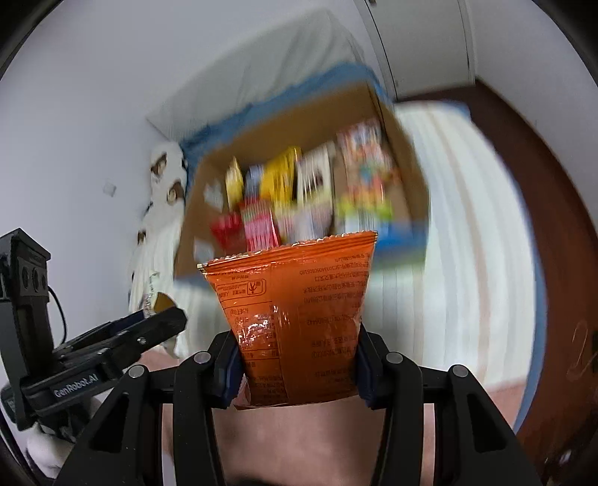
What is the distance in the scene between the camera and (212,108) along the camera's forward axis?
1.315 m

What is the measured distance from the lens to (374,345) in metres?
0.086

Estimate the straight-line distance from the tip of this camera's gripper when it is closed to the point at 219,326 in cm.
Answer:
29.6

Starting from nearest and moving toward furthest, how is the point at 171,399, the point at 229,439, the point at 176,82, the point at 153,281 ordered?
the point at 171,399 → the point at 229,439 → the point at 153,281 → the point at 176,82

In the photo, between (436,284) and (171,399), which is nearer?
(171,399)

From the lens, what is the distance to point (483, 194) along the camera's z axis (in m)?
0.224

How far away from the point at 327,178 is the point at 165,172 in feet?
4.224

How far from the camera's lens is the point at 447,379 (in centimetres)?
6.2

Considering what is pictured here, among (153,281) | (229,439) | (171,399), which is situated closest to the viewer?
(171,399)

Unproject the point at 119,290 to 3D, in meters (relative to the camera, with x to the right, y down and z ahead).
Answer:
(-0.921, 0.194, 0.939)

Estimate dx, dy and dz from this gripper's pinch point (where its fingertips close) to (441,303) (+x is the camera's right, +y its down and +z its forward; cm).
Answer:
(17.0, 2.2, 9.9)

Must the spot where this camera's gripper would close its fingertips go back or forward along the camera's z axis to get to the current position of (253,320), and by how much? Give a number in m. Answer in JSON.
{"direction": "back", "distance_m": 0.042}

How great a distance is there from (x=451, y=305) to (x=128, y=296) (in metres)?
1.329

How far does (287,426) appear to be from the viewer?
270mm

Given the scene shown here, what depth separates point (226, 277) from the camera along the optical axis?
0.286 ft

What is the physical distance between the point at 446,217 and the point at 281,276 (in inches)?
10.43

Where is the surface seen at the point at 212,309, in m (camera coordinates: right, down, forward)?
(-0.152, 0.102, 0.395)

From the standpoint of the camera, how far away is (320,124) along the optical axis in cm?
32.8

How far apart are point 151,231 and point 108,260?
0.303 m

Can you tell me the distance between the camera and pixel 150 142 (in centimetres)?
128.7

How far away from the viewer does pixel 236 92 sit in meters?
1.241

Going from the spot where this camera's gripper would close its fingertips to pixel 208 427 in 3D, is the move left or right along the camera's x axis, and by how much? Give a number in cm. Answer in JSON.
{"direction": "left", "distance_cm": 2.5}

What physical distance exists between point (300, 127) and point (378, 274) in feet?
0.842

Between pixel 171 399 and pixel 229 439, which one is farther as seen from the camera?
pixel 229 439

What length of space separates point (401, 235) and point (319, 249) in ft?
0.394

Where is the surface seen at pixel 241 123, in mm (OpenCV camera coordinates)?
(-338, -807, 1251)

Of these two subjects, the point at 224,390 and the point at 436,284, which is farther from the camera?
the point at 436,284
